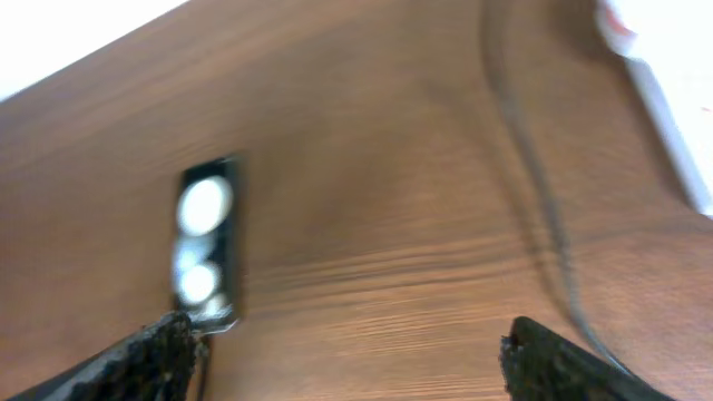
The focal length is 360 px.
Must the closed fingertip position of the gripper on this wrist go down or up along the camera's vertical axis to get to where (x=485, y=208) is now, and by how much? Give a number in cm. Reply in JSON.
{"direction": "up", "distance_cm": 2.8}

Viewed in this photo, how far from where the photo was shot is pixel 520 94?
0.274 meters

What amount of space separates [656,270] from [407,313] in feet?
0.507

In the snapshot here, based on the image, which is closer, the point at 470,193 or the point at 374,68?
the point at 470,193

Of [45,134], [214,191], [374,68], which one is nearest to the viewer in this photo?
[374,68]

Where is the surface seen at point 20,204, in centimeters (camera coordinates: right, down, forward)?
(-45.9, 0.7, 49.4)

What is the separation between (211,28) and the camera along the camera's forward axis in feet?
1.453

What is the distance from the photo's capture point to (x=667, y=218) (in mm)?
218

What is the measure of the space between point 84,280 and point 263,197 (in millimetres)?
245

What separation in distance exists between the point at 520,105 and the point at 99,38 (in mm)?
572

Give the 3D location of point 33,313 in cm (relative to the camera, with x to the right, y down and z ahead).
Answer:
(-37.2, 13.3, 41.8)

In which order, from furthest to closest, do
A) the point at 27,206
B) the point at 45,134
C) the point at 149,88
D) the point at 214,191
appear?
1. the point at 45,134
2. the point at 27,206
3. the point at 149,88
4. the point at 214,191

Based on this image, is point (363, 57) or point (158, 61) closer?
point (363, 57)

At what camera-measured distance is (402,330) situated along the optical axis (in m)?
0.258

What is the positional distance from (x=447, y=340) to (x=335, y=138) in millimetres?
189

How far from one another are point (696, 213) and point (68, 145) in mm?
662

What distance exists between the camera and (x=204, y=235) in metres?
0.344

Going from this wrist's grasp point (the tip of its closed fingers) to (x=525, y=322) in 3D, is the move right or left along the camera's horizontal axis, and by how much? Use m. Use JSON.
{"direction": "right", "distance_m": 0.042}

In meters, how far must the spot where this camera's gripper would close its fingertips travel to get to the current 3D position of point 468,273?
0.177

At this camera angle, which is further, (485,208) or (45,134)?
(45,134)

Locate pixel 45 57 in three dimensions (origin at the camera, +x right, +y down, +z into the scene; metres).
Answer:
(-0.459, -0.212, 0.533)

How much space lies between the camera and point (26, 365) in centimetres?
39.7

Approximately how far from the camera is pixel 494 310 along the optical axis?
0.239 m

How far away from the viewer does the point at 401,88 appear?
1.034 ft

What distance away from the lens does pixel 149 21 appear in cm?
49.9

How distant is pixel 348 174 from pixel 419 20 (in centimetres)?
15.7

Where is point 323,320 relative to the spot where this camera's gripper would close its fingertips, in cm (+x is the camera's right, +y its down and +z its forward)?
(-2.3, 5.9, 18.7)
